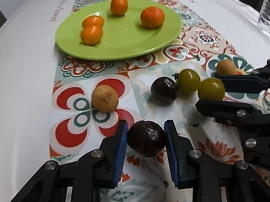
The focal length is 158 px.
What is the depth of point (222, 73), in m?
0.178
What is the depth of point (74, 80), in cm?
18.5
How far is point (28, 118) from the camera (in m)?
0.145
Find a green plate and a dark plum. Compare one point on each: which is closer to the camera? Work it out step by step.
Green plate: at (122, 51), depth ~ 19.5 cm
Dark plum: at (146, 139), depth ~ 10.4 cm
Comparison: 10.4 < 19.5
Answer: dark plum
